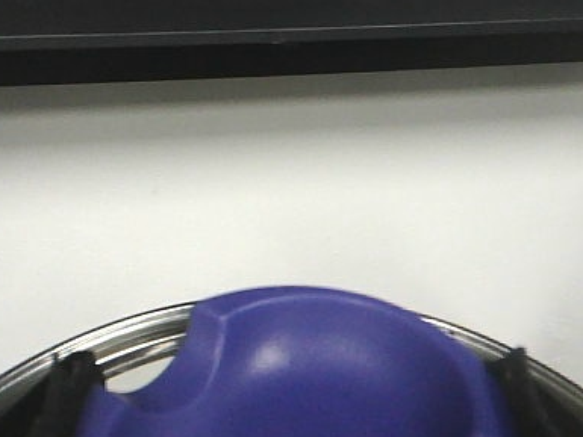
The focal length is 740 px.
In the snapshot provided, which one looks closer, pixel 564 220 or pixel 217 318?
pixel 217 318

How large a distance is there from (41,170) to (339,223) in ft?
0.571

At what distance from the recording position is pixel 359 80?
42.7cm

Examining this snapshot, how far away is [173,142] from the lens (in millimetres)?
416

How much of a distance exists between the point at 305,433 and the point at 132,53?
25.4 cm

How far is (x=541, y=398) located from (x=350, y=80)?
0.342 meters

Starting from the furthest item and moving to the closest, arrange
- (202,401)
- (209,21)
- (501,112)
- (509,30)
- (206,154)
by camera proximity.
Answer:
(501,112) → (206,154) → (509,30) → (209,21) → (202,401)

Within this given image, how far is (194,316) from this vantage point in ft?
0.389

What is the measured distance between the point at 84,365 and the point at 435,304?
0.404 m

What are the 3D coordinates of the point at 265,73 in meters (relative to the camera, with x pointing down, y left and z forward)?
(-0.068, 0.012, 0.349)

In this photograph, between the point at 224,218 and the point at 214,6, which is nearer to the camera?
the point at 214,6

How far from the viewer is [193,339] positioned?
0.116 meters

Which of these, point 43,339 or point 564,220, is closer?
point 43,339

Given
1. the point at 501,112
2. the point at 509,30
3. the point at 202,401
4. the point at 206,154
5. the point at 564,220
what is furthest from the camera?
the point at 564,220

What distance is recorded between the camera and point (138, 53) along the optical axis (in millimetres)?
329

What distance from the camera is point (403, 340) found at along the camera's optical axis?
0.379ft

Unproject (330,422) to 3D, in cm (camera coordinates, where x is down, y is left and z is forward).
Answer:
(3.0, -0.6, 11.0)

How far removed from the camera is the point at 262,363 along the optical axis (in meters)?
0.115

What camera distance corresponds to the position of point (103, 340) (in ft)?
0.577

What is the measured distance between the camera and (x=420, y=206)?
46.1cm

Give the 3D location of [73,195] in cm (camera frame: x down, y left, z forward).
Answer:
(-1.3, 12.1, 41.4)

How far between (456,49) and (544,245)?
7.04 inches

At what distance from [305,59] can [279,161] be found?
94 millimetres
